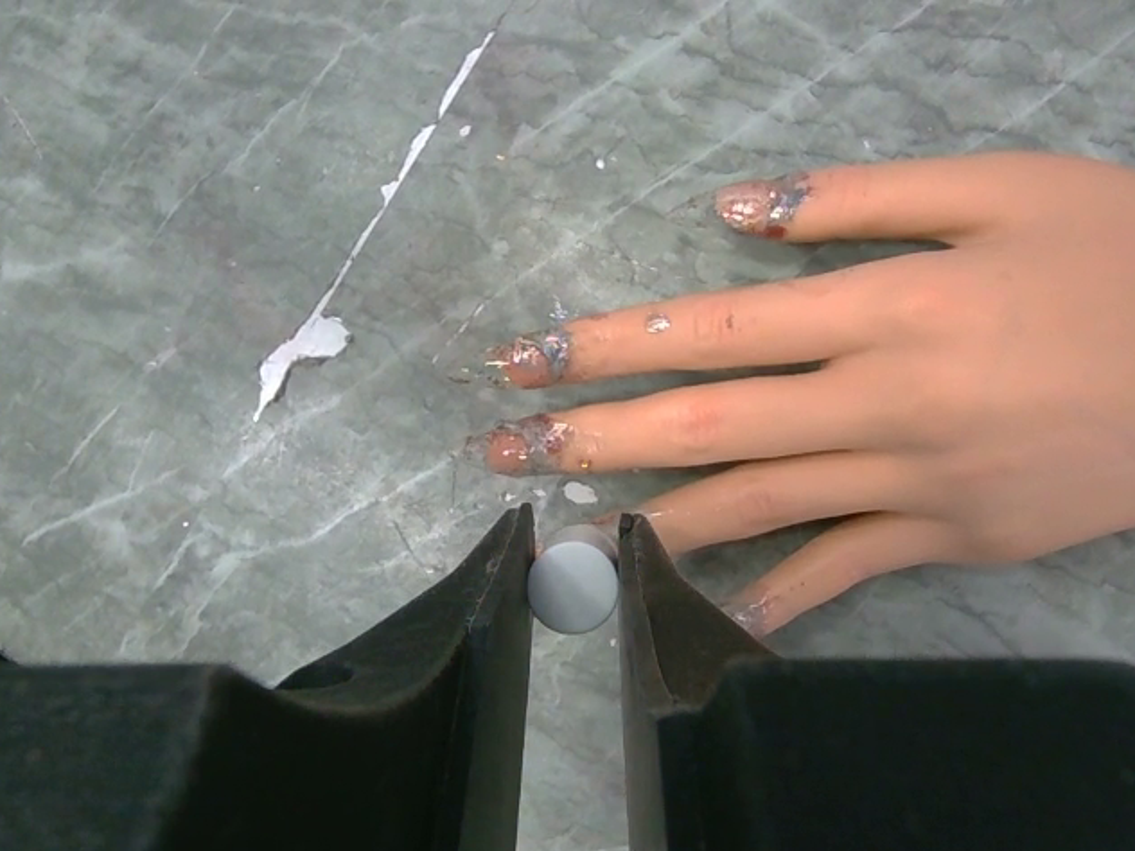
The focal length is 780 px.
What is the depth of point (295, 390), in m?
0.207
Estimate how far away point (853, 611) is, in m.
0.187
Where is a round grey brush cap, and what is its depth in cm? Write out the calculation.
Location: (571, 575)
Opposite edges: (571, 528), (571, 632)
Size in the image = 632 - 528 = 104 px
Real size ≈ 1.9 cm
Depth = focal length × real size / size in the image = 780 × 1.9 / 104 = 14.2 cm
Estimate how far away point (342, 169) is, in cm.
20.4
